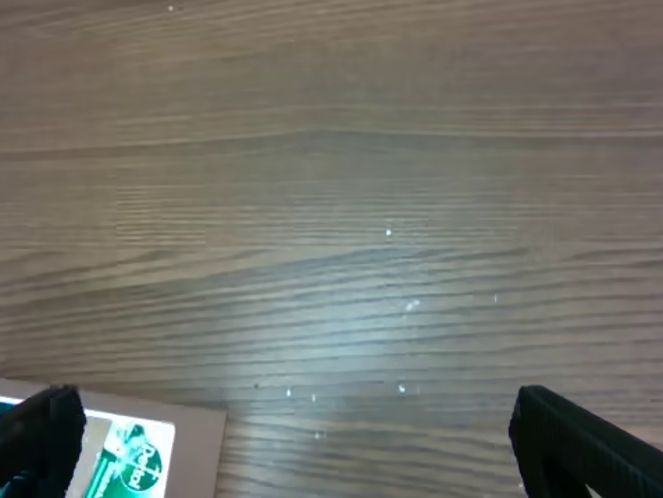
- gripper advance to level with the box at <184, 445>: 9.3 cm
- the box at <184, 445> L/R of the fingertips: left
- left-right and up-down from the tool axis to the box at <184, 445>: left: 5.5 cm / down: 11.6 cm
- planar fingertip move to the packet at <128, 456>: left: 10.2 cm / down: 16.5 cm
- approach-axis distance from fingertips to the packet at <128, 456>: 12.8 cm
